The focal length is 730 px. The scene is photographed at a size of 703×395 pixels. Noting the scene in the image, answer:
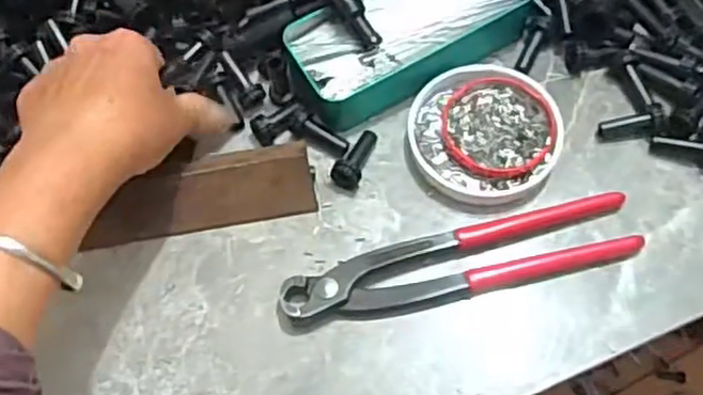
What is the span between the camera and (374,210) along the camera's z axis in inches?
17.00

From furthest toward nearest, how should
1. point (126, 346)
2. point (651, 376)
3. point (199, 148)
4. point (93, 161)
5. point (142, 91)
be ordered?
1. point (651, 376)
2. point (199, 148)
3. point (126, 346)
4. point (142, 91)
5. point (93, 161)

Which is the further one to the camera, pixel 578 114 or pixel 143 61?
pixel 578 114

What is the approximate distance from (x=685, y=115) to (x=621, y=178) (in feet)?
0.175

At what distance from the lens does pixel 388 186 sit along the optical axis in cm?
43.8

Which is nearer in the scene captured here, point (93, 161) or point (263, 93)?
point (93, 161)

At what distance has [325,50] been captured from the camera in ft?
1.503

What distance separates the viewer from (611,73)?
0.464m

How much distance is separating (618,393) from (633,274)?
2.779 feet

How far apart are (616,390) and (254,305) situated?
0.932 metres

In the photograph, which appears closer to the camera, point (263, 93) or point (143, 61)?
point (143, 61)

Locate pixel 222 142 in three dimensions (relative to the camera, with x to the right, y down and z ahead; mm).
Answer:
(-80, -34, 454)

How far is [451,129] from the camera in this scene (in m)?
0.444

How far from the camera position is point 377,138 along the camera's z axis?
451mm

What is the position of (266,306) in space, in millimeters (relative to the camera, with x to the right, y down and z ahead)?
(-48, 62, 410)

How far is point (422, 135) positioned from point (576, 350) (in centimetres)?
15.4

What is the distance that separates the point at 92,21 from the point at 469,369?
1.045 feet

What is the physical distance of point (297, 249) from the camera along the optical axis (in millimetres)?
423

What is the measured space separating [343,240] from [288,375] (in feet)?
0.273

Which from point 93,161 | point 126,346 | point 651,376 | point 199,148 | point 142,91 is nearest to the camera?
point 93,161

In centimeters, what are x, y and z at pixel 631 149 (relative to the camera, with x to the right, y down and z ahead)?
(17.1, -2.9, 44.5)

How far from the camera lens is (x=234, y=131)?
459mm

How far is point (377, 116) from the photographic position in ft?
1.487
